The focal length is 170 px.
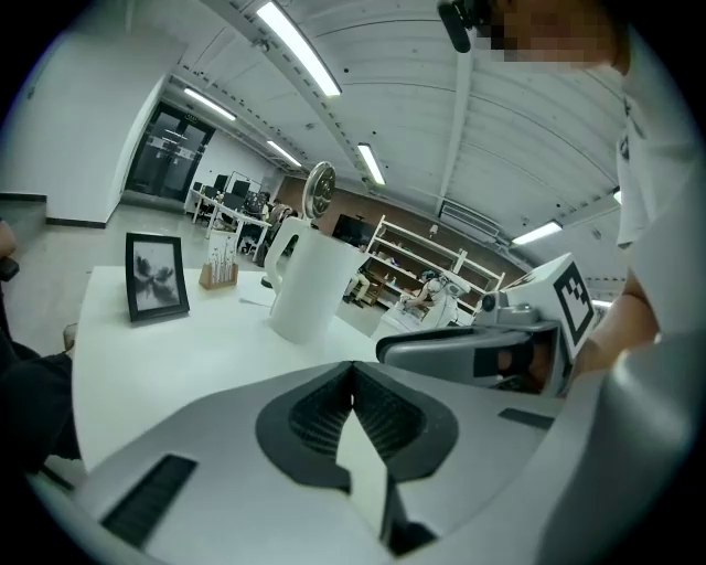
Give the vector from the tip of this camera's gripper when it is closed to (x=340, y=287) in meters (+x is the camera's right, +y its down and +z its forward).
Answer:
(-0.031, -0.044, 0.234)

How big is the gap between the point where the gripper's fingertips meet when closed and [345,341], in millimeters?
350

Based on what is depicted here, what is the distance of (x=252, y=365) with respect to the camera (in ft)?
0.762

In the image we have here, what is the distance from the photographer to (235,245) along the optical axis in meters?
0.410

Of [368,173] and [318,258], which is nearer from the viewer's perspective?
[318,258]

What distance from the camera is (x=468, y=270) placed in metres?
3.578

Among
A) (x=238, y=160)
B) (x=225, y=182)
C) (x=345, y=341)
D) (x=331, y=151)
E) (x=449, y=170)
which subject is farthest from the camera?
(x=238, y=160)

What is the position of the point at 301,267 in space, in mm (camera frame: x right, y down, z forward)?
(-96, -30, 313)

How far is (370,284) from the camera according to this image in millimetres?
3663

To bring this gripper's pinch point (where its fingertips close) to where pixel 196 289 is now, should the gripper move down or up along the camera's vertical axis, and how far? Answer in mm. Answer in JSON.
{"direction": "up", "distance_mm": 38}

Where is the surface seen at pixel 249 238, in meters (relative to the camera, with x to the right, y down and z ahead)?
(-2.005, -0.874, 2.950)

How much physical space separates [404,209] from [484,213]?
6.253ft

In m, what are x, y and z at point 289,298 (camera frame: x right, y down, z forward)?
(-0.125, 0.031, 0.326)

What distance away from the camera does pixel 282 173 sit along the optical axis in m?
4.714

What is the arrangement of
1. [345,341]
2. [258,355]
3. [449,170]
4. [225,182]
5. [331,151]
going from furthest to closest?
1. [331,151]
2. [225,182]
3. [449,170]
4. [345,341]
5. [258,355]

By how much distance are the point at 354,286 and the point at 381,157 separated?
2.649 m

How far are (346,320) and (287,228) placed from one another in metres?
2.288

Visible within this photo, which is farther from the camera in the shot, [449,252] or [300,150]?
[300,150]

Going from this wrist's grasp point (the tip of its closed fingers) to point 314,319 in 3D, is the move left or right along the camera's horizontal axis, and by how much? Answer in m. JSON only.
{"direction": "left", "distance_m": 0.085}

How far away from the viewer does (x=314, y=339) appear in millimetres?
366

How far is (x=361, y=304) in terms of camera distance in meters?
3.413

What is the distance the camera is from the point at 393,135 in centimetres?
206.3

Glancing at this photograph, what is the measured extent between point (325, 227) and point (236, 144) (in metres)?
3.731

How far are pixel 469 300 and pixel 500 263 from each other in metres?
1.231

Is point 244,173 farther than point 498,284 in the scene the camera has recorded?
Yes

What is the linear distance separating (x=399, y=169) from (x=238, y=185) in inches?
122.25

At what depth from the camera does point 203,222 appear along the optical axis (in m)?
3.563
